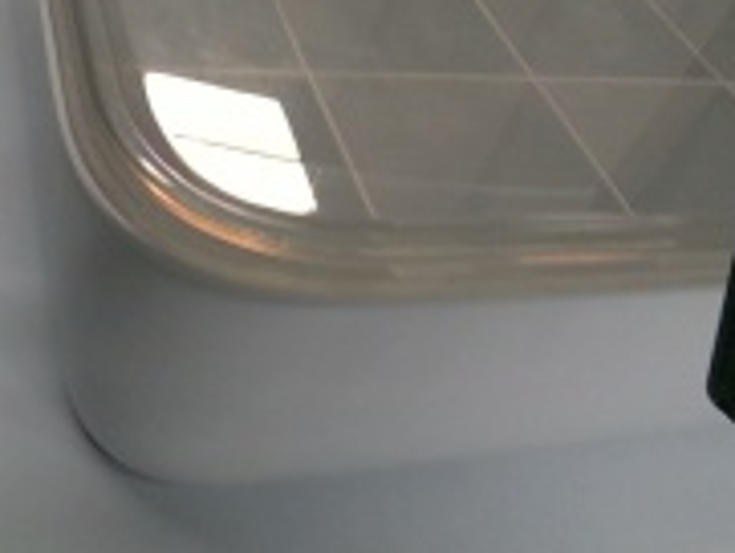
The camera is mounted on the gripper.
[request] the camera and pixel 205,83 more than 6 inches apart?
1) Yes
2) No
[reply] 1
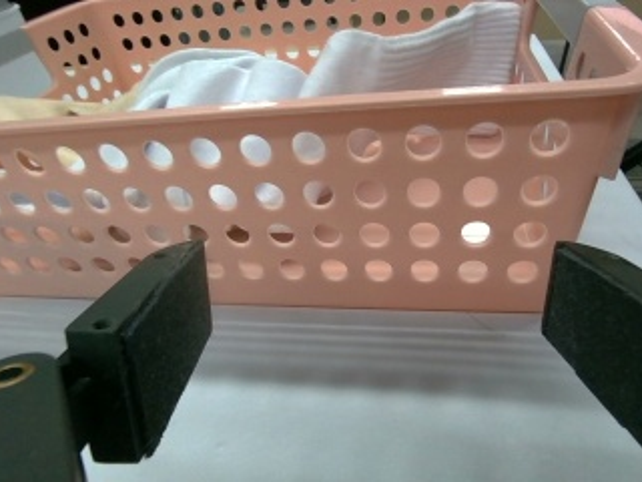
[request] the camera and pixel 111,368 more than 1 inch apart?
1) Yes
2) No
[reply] 1
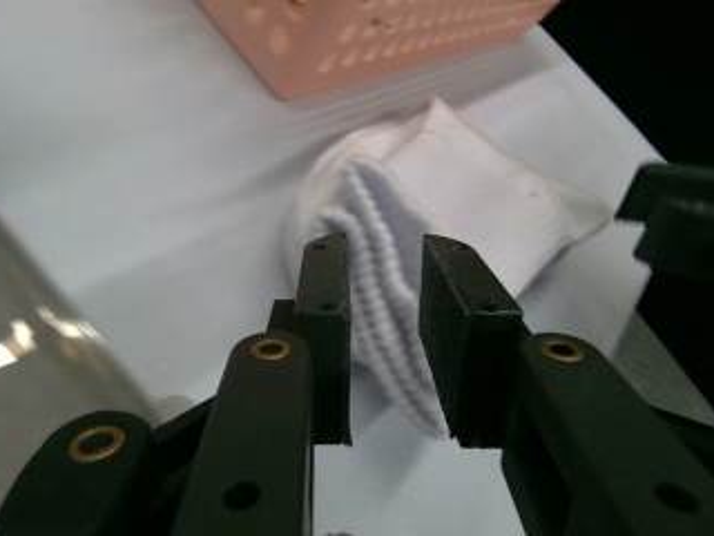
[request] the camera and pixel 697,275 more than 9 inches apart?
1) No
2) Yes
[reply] 1
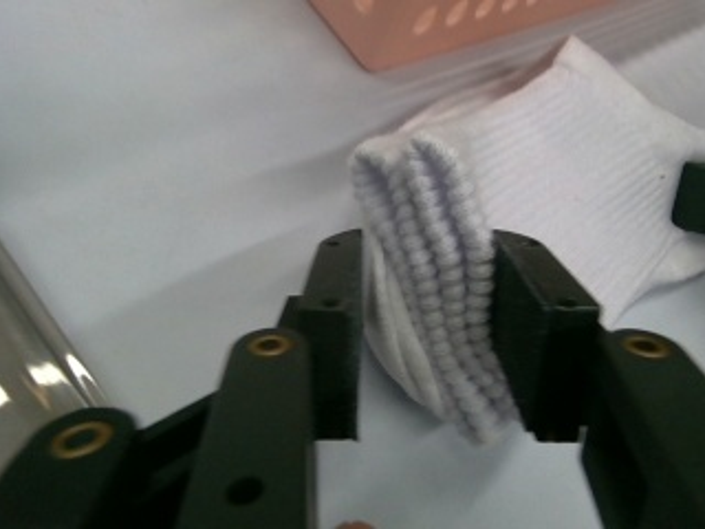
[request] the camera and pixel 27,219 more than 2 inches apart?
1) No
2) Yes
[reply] 2
